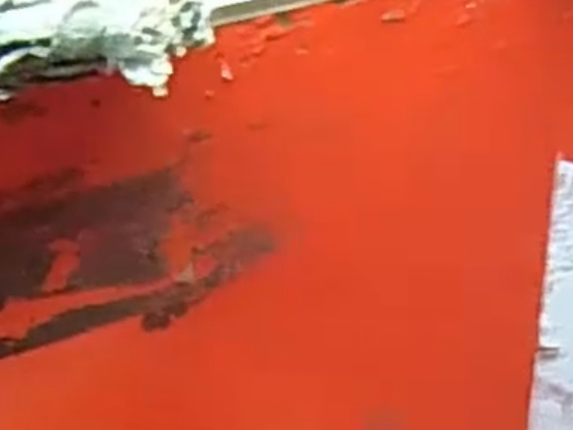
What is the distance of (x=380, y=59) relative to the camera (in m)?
0.281

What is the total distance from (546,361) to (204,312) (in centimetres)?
14.5

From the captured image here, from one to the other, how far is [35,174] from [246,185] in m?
0.059

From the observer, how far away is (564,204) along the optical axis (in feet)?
1.136

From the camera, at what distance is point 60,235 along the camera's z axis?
27.0 cm

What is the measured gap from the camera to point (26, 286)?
0.894ft

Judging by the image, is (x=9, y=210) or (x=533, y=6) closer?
(x=9, y=210)

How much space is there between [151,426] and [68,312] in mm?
58

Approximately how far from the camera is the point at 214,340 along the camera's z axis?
31.4 centimetres

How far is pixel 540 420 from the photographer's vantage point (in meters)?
0.406

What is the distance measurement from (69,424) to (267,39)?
0.416 ft

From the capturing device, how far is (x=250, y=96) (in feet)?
0.883

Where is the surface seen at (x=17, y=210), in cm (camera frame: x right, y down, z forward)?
(-6.7, -0.1, 26.1)

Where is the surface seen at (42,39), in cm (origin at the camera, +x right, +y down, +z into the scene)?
(-5.2, -3.7, 22.0)

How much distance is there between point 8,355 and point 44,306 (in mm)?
17

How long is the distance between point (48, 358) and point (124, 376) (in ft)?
0.085

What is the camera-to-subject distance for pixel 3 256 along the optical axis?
266 mm

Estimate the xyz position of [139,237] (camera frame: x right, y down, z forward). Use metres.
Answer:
(-0.039, 0.006, 0.281)

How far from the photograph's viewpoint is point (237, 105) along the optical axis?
26.9 cm
